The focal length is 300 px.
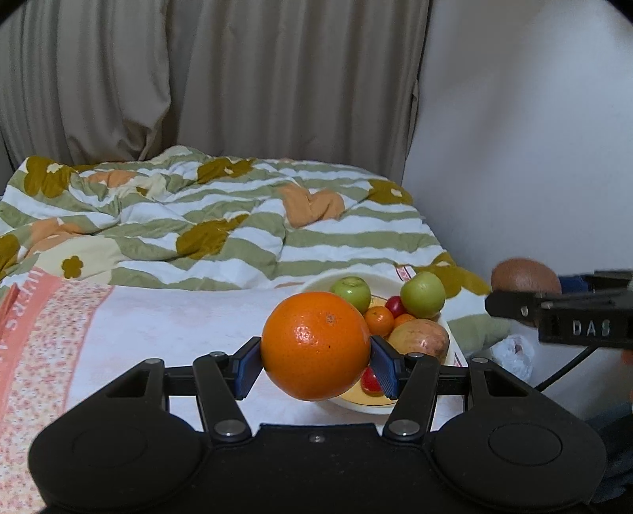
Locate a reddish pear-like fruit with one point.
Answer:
[420, 338]

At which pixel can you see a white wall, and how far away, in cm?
[534,138], 58.7 cm

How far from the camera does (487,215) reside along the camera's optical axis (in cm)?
83.4

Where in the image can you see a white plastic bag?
[514, 354]

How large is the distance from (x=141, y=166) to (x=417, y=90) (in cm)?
124.2

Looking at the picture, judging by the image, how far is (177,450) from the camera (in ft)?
0.161

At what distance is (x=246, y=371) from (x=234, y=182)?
3.290 ft

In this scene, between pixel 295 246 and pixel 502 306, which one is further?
pixel 295 246

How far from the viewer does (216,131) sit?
1217 mm

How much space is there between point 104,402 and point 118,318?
32.3 centimetres

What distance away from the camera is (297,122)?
4.083 ft

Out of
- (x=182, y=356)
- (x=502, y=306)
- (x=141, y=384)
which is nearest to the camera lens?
(x=141, y=384)

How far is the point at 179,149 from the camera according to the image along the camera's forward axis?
112.7cm

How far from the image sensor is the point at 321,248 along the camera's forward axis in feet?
2.638

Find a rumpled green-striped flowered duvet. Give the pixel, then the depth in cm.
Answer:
[222, 222], 80.7 cm

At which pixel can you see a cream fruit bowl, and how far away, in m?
(317, 282), 0.366 m

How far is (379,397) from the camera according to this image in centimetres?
28.7

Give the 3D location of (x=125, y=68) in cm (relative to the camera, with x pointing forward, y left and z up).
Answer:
(78.2, 78.2, 84.3)

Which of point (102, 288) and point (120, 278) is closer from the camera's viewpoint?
point (102, 288)

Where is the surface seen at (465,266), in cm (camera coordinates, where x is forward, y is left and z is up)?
(96.4, -53.1, 3.4)

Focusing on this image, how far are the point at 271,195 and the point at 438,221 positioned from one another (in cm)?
66.9

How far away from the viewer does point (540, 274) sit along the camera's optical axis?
16.1 centimetres
